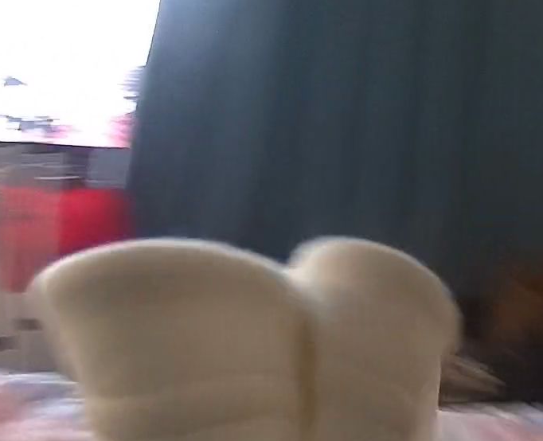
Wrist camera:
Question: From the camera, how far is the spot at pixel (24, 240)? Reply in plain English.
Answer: The spot at pixel (24, 240) appears at a camera distance of 1.27 m.

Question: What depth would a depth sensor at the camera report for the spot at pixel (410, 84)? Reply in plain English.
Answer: The camera sees the spot at pixel (410, 84) at a depth of 1.71 m.

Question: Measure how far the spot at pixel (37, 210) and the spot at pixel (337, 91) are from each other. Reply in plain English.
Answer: The distance separating the spot at pixel (37, 210) and the spot at pixel (337, 91) is roughly 0.89 m.

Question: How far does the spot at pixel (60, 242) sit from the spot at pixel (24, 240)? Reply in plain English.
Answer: Between the spot at pixel (24, 240) and the spot at pixel (60, 242), the distance is 0.09 m.

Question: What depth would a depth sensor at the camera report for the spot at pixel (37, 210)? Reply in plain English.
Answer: From the lens, the spot at pixel (37, 210) is about 1.27 m away.

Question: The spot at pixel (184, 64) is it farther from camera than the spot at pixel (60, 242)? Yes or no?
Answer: yes

